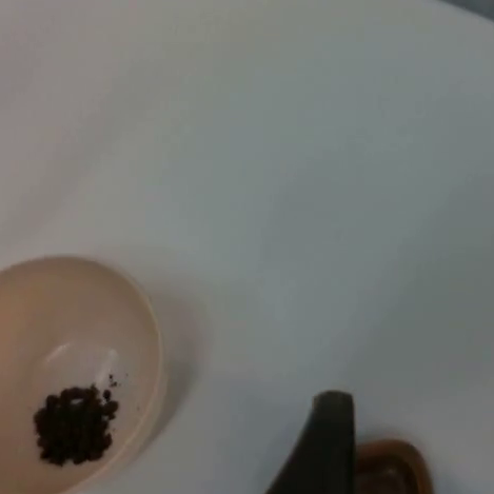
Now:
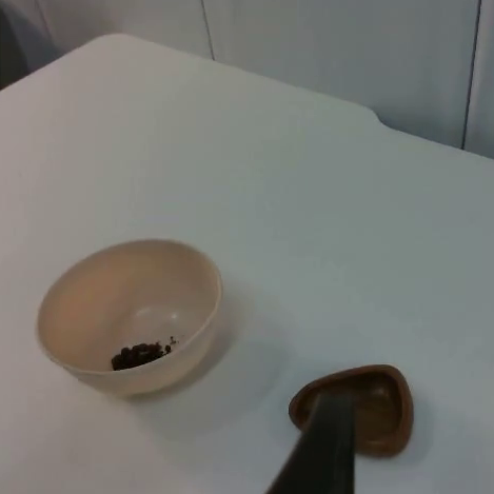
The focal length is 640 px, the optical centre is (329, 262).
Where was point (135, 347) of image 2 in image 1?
[64, 392]
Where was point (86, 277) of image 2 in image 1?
out of view
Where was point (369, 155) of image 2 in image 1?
[373, 42]
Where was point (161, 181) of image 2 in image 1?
[80, 99]
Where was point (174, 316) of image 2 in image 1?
[113, 343]
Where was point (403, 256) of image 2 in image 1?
[425, 230]
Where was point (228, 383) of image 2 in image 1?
[192, 451]
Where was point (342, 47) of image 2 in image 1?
out of view
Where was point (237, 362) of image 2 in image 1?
[203, 417]
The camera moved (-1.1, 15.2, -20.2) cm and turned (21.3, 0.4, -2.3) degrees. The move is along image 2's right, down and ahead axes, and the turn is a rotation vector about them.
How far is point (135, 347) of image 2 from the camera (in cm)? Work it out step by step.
Same point in image 1: (64, 392)
Lens distortion: small
With the camera's turn undone = (64, 392) rotated by (-21.3, -0.4, 2.3) degrees = (4, 661)
Parallax in y = 661 - 347 = 314 px
Pixels from centre = 661 - 262 = 399 px
Depth = (focal length × move down - pixels from centre × move ahead) / parallax = (640 × 15.2 - 399 × (-20.2)) / 314 = (9728 - (-8059.8)) / 314 = 17787.8 / 314 = 56.6 cm
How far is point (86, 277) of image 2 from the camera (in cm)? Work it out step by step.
Same point in image 1: out of view, so can't triangulate
Depth by eye ≈ 55.5 cm
